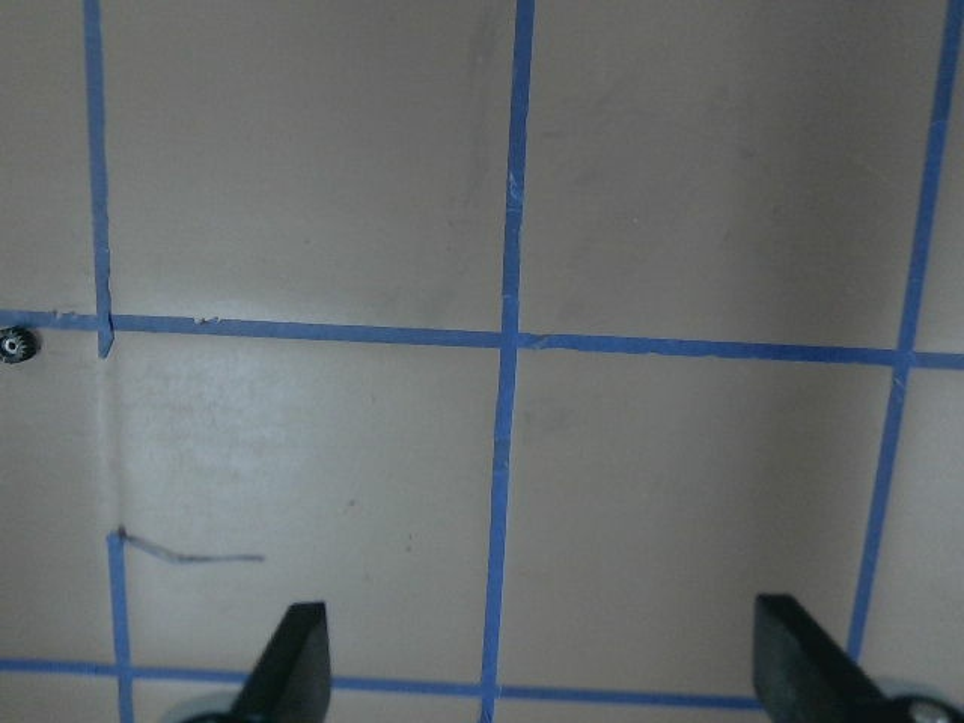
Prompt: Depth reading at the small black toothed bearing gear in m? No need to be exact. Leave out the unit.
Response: 0.42

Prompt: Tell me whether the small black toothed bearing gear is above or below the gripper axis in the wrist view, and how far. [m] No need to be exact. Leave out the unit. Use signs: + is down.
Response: -0.04

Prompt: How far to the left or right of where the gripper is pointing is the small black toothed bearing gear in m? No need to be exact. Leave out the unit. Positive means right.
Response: -0.29

